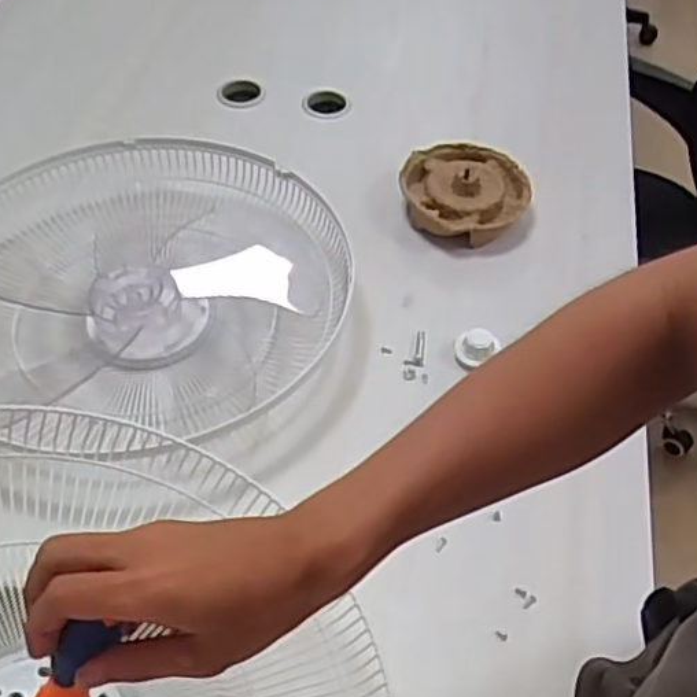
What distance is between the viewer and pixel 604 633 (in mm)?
686

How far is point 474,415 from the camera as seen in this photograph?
1.424ft

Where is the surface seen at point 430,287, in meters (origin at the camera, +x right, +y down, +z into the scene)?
(0.097, -0.071, 0.968)

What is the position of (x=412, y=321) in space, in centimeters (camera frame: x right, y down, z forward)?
(7.5, -3.0, 95.4)

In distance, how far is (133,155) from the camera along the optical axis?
40.04 inches

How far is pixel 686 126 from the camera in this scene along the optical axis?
4.415 feet

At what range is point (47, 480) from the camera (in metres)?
0.792

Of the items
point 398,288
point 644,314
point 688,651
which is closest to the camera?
point 688,651

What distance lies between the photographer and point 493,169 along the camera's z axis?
3.386 ft

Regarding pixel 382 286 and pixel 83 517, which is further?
pixel 382 286

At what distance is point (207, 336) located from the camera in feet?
2.940

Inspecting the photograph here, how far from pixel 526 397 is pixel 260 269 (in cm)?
49.8

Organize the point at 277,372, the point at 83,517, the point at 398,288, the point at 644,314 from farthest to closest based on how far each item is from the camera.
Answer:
the point at 398,288 > the point at 277,372 > the point at 83,517 > the point at 644,314

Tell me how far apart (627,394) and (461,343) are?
0.459m

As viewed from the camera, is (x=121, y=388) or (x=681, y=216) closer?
(x=121, y=388)

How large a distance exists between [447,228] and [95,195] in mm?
420

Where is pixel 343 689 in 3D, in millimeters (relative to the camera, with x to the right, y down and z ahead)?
(-4, 255, 603)

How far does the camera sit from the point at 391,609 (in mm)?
707

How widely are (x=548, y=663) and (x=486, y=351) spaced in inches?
13.01

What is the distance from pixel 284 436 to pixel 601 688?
409 millimetres

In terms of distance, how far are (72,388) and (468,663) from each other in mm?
468

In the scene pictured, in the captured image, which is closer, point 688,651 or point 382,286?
point 688,651

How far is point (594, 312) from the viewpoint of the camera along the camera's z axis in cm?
43.6
